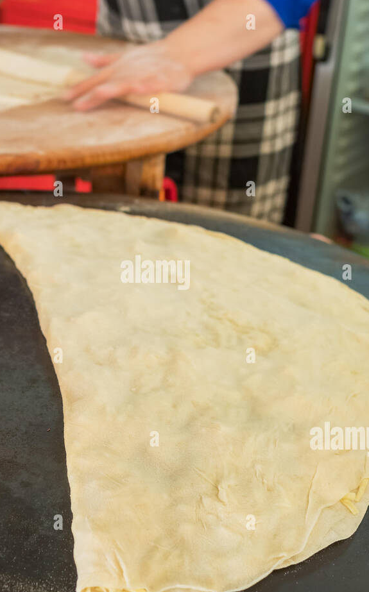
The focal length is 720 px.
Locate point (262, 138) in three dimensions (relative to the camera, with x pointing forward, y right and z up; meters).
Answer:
(1.97, 0.21, 0.43)

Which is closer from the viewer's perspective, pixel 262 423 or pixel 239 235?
pixel 262 423

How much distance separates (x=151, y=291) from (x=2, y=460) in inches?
15.0

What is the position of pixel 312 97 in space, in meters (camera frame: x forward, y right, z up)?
(2.85, 0.50, 0.78)

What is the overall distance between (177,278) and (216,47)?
620mm

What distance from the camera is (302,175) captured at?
3013 mm

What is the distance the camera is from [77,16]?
3231 mm

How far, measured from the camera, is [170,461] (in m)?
0.74

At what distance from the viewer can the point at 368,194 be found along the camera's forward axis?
125 inches

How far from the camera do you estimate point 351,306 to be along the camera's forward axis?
103 centimetres

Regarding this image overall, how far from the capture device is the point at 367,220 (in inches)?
119

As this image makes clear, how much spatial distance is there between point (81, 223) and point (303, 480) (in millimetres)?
619

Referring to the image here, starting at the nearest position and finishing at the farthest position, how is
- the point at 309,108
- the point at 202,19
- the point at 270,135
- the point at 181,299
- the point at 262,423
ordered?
1. the point at 262,423
2. the point at 181,299
3. the point at 202,19
4. the point at 270,135
5. the point at 309,108

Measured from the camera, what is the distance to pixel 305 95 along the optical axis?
2.85 metres

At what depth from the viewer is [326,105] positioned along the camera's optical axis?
2.83 metres

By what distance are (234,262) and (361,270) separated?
21 centimetres

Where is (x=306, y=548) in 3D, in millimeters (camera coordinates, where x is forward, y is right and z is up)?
(669, 113, -234)

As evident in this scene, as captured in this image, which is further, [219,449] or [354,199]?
[354,199]

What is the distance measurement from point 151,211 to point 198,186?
72cm

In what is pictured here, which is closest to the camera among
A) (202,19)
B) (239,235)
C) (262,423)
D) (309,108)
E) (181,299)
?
(262,423)

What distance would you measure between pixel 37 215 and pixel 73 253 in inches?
5.1

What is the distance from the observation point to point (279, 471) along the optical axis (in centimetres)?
75
